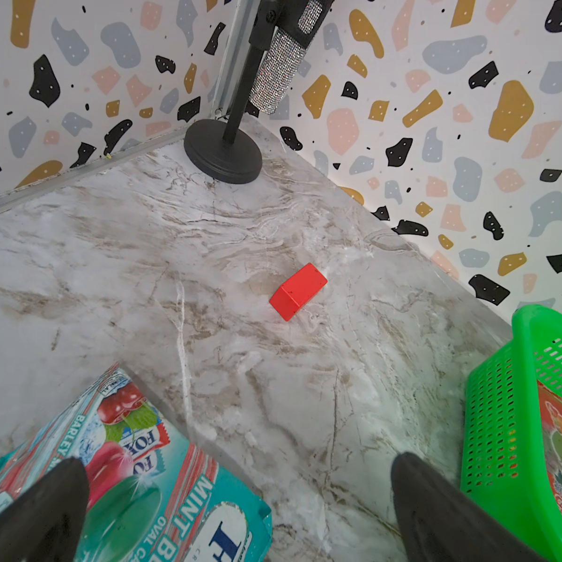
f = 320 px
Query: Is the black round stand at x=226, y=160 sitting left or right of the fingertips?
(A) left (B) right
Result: (A) left
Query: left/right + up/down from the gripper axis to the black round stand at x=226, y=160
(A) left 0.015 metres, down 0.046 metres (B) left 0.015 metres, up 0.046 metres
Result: (B) left 0.015 metres, up 0.046 metres
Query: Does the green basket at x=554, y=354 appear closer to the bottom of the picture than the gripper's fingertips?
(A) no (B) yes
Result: (A) no
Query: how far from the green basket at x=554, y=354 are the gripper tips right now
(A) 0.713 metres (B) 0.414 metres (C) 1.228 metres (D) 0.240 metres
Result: (B) 0.414 metres
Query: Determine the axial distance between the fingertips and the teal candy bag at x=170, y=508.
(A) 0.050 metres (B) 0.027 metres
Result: (A) 0.050 metres
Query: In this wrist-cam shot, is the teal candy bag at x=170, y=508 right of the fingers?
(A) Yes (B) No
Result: (B) No
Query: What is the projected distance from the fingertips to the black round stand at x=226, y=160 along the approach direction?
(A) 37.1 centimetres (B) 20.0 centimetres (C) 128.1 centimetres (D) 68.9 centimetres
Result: (A) 37.1 centimetres
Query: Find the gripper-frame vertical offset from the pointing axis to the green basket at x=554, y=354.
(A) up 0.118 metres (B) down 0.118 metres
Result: (B) down 0.118 metres
